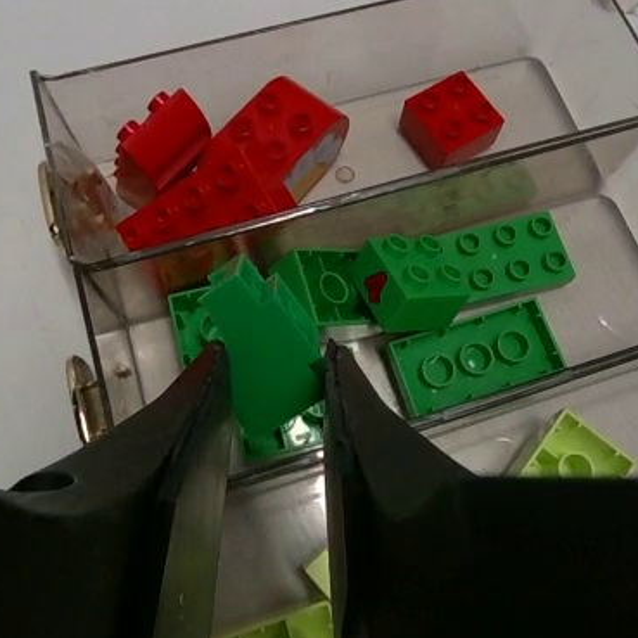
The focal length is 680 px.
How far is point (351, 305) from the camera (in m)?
0.26
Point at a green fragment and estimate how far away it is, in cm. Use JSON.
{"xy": [486, 353], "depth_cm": 26.5}
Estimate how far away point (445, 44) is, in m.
0.30
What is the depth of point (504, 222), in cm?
28.5
